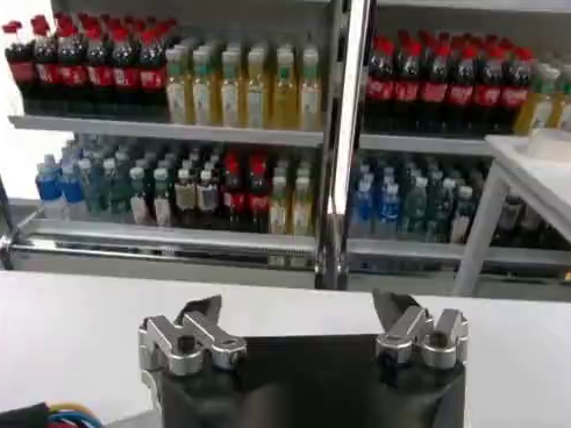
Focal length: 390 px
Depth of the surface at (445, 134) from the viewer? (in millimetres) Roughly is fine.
1049

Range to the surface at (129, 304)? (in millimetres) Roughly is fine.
351

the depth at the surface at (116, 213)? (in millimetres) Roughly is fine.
1214

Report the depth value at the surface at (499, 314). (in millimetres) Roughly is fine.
359

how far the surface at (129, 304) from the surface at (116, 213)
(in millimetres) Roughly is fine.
950

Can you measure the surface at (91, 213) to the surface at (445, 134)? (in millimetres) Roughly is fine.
1087

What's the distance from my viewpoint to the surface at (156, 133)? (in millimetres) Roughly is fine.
1073

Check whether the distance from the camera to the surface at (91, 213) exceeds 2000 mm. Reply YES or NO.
NO

